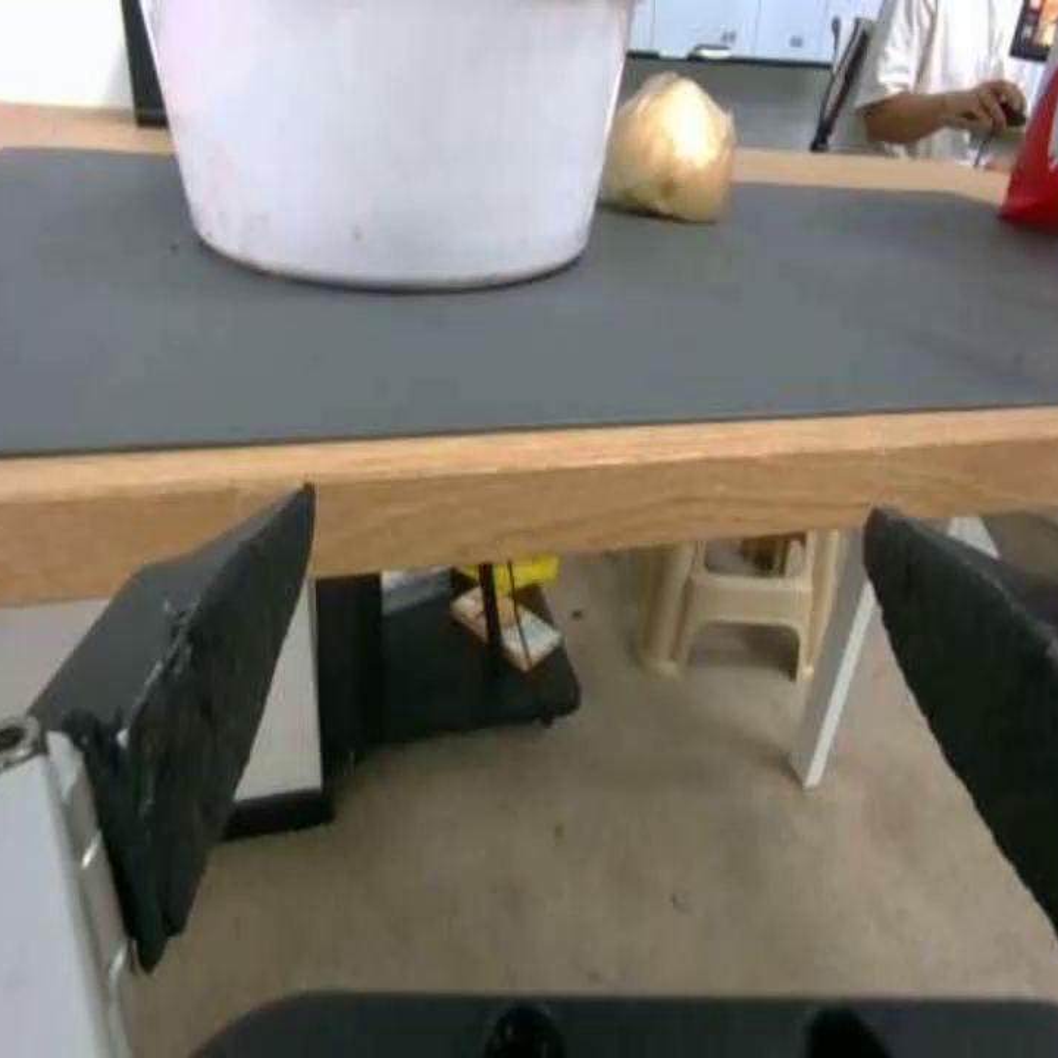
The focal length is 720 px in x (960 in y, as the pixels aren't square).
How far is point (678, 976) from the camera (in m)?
0.979
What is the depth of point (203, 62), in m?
0.268
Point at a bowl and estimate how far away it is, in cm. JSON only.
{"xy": [394, 134], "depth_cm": 26.4}
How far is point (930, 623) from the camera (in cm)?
10.7
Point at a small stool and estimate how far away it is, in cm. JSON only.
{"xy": [747, 603], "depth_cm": 139.5}
